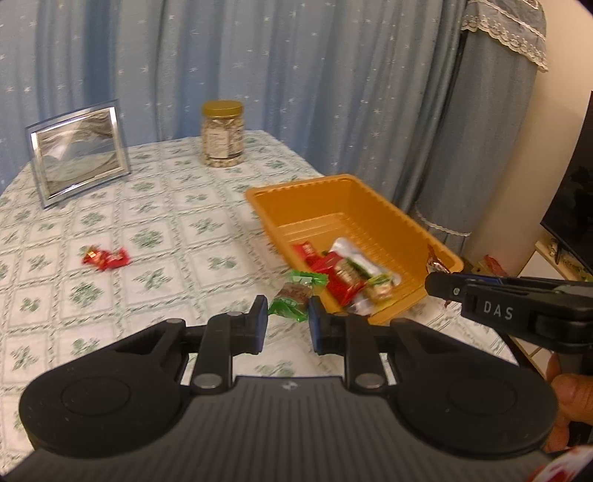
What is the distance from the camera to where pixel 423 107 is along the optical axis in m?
1.124

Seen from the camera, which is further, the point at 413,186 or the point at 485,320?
the point at 413,186

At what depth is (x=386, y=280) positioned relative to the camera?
1.101 ft

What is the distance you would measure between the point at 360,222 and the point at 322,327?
391 mm

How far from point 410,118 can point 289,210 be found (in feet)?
3.344

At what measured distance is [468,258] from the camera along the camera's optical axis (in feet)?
4.920

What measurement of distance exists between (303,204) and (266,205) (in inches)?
2.68

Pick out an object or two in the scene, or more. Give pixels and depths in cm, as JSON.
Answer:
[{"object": "jar", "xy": [222, 134], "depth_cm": 55.7}, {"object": "green candy", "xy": [297, 295], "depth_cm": 15.7}, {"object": "counter", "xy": [178, 230], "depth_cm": 41.6}, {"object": "tray", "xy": [437, 245], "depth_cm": 35.1}]

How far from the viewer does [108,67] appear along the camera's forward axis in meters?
0.562

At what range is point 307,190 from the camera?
0.455m

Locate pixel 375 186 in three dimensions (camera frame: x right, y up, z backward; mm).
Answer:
(452, 250, -1374)

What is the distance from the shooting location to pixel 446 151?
1.094 m

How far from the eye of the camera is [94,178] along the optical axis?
1.531 ft

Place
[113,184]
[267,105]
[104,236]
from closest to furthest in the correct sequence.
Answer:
1. [104,236]
2. [113,184]
3. [267,105]

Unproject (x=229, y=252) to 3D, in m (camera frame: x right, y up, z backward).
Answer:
(-0.086, -0.025, -0.395)

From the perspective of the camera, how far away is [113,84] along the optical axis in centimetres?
55.0

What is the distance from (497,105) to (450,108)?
236 millimetres

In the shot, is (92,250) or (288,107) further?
(288,107)
